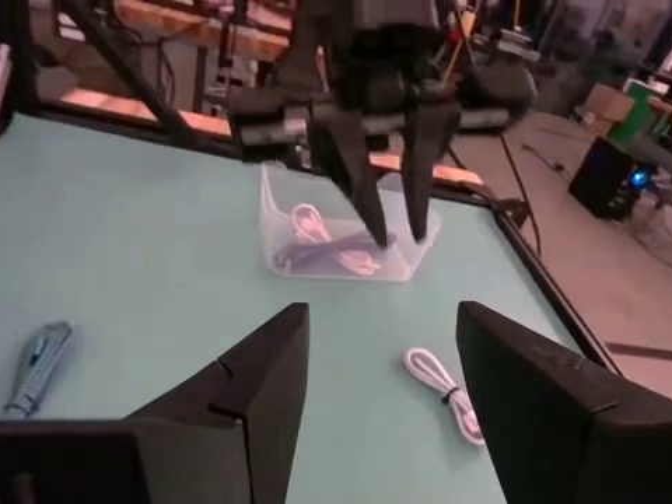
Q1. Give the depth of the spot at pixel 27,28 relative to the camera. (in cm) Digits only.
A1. 58.0

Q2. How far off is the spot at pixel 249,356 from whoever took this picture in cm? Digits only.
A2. 7.7

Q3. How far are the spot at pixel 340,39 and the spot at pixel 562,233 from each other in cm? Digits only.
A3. 289.4

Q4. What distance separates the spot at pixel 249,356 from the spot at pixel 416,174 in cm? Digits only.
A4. 19.3

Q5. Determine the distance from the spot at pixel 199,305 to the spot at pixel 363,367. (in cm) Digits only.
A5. 16.1

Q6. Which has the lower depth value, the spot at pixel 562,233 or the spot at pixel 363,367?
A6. spot at pixel 363,367

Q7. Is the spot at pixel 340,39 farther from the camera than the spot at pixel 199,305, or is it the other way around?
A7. spot at pixel 199,305

